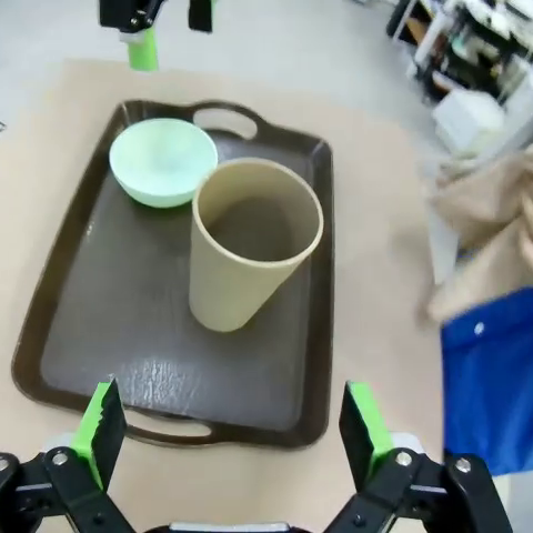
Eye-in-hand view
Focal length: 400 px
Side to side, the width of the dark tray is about 29.1 centimeters.
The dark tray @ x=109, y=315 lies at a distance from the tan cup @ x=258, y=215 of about 17.2 centimeters.
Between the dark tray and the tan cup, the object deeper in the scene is the dark tray.
